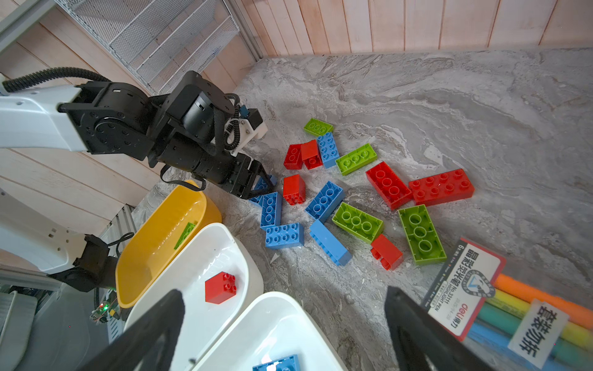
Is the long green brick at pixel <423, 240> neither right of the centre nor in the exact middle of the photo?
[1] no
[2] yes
1
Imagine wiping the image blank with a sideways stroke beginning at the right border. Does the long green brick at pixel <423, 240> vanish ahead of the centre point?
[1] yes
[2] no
1
